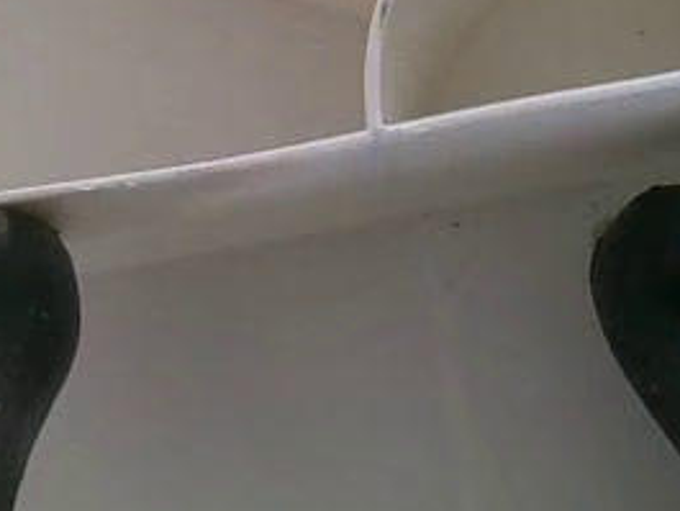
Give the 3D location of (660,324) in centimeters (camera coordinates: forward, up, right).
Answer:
(8.9, -0.6, 2.7)

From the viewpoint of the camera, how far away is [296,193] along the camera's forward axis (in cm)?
9.5

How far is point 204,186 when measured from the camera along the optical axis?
93 millimetres

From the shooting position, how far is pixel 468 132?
0.09 metres

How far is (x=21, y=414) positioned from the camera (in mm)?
86

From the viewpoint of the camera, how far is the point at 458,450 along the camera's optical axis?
106 millimetres

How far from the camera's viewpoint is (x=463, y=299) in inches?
4.15

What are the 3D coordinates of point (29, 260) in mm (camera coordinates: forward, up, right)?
(89, 0, -27)

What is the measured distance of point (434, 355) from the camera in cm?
10.6

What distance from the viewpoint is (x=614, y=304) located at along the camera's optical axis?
0.304 ft

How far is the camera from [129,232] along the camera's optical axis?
0.315ft
